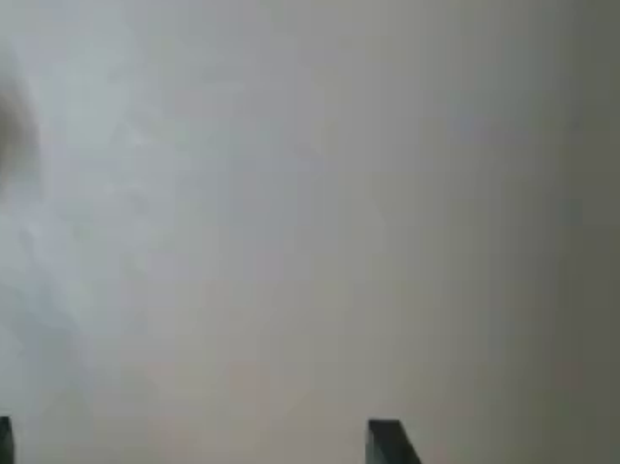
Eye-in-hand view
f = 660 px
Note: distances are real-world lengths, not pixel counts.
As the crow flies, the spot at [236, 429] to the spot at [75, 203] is 23.4 cm.
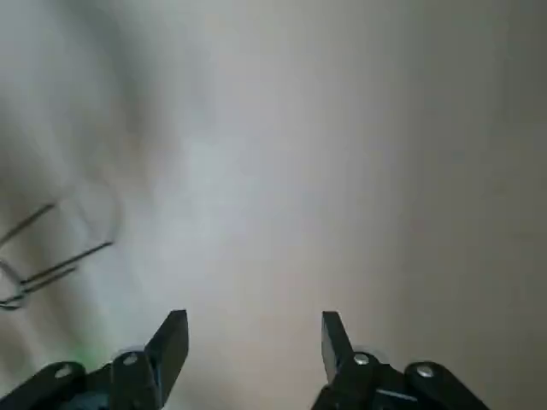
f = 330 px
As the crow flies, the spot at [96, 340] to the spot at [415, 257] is 57.6 cm.
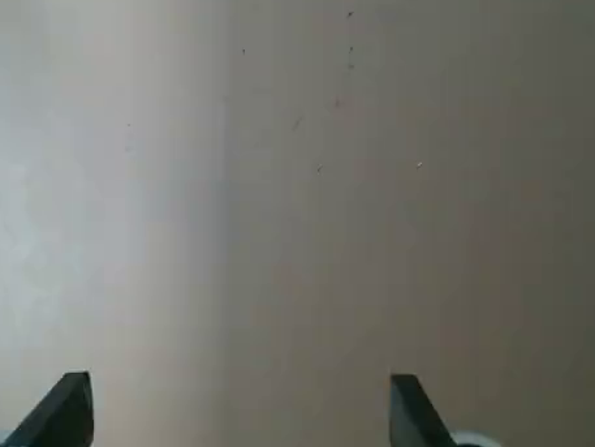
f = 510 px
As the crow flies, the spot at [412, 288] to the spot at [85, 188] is 40.2 cm.
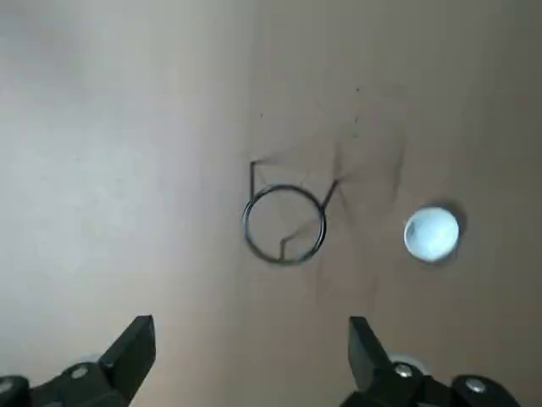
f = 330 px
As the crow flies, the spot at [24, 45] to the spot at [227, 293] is 41.9 cm.
